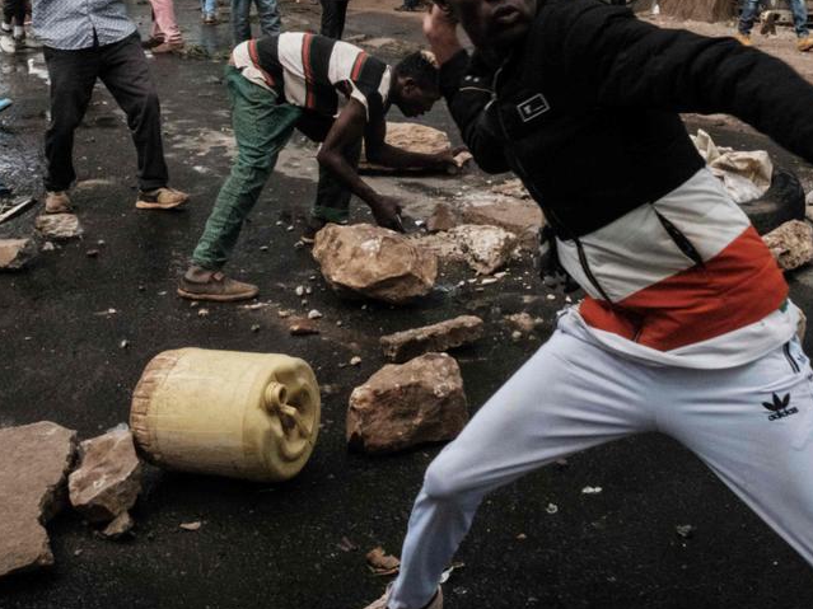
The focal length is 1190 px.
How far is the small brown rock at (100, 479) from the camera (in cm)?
343.6
